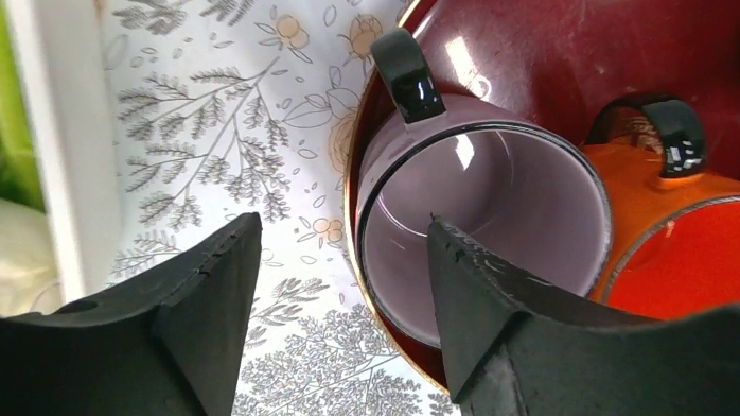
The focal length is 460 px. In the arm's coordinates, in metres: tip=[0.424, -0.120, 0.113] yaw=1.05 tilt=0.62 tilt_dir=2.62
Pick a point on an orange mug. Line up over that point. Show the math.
Orange mug: pixel (703, 248)
Where the gripper would land: (344, 155)
Error right in the picture ≈ 0.170 m
Error up in the picture ≈ -0.035 m
Picture right, in the arm's axes = (cos(yaw), sin(yaw)) = (cos(1.05), sin(1.05)) = (0.498, 0.867)
Picture up, in the arm's axes = (-sin(yaw), cos(yaw)) = (-0.867, 0.498)
Move = error right * picture right + error up * picture up = 0.170 * (0.498, 0.867) + (-0.035) * (-0.867, 0.498) = (0.115, 0.130) m
Goal = tip + move = (0.424, -0.120) + (0.115, 0.130) = (0.539, 0.010) m
Distance to move = sqrt(0.115^2 + 0.130^2) = 0.174 m
Lined up before moving (within 0.02 m)? 0.174 >= 0.02, so no
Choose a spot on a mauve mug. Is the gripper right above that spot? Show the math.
Mauve mug: pixel (462, 163)
Where the gripper would land: (344, 155)
Error right in the picture ≈ 0.061 m
Error up in the picture ≈ -0.001 m
Picture right, in the arm's axes = (cos(yaw), sin(yaw)) = (cos(1.05), sin(1.05)) = (0.498, 0.867)
Picture up, in the arm's axes = (-sin(yaw), cos(yaw)) = (-0.867, 0.498)
Move = error right * picture right + error up * picture up = 0.061 * (0.498, 0.867) + (-0.001) * (-0.867, 0.498) = (0.031, 0.052) m
Goal = tip + move = (0.424, -0.120) + (0.031, 0.052) = (0.455, -0.068) m
Distance to move = sqrt(0.031^2 + 0.052^2) = 0.061 m
Lined up (within 0.02 m)? 0.061 >= 0.02, so no
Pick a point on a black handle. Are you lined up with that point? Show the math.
Black handle: pixel (400, 61)
Where the gripper would land: (344, 155)
Error right in the picture ≈ 0.020 m
Error up in the picture ≈ 0.052 m
Picture right, in the arm's axes = (cos(yaw), sin(yaw)) = (cos(1.05), sin(1.05)) = (0.498, 0.867)
Picture up, in the arm's axes = (-sin(yaw), cos(yaw)) = (-0.867, 0.498)
Move = error right * picture right + error up * picture up = 0.020 * (0.498, 0.867) + 0.052 * (-0.867, 0.498) = (-0.035, 0.043) m
Goal = tip + move = (0.424, -0.120) + (-0.035, 0.043) = (0.389, -0.077) m
Distance to move = sqrt((-0.035)^2 + 0.043^2) = 0.055 m
Lined up (within 0.02 m)? 0.055 >= 0.02, so no
